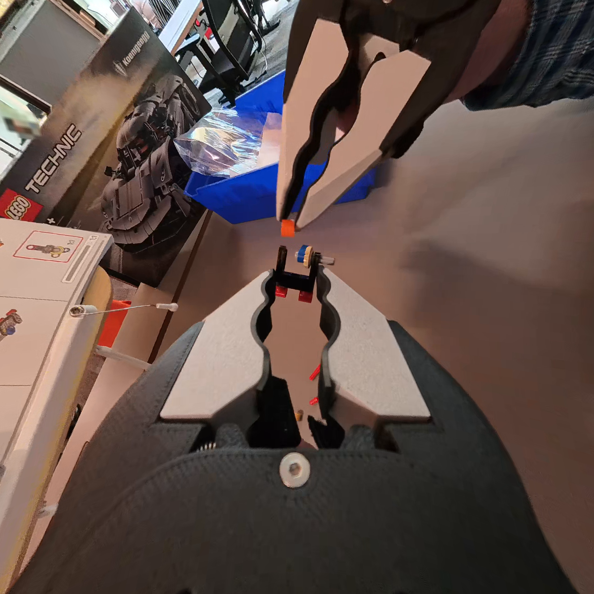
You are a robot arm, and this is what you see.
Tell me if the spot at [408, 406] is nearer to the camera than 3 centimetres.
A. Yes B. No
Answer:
B
